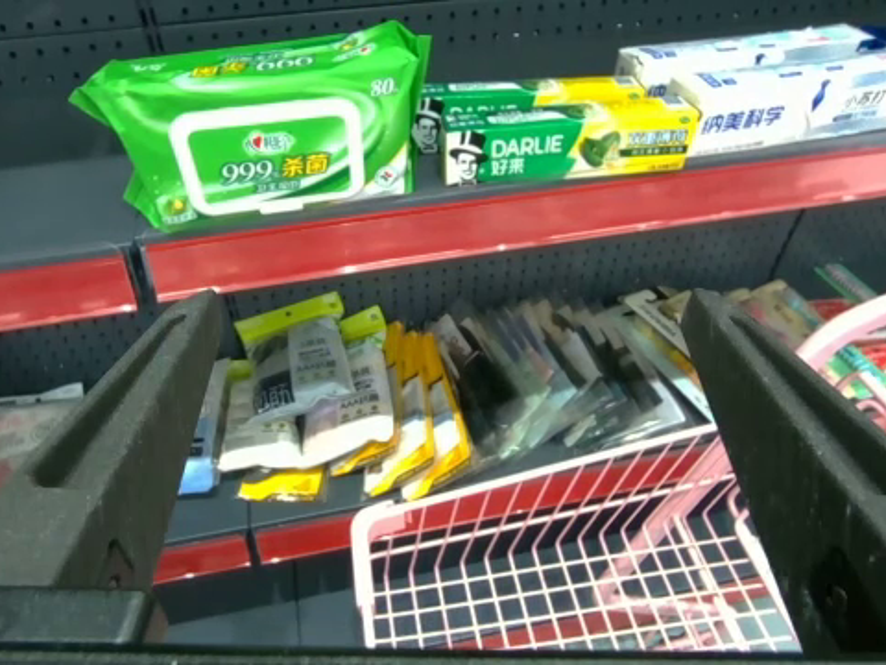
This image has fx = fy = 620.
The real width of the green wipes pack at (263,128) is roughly 0.105 metres.
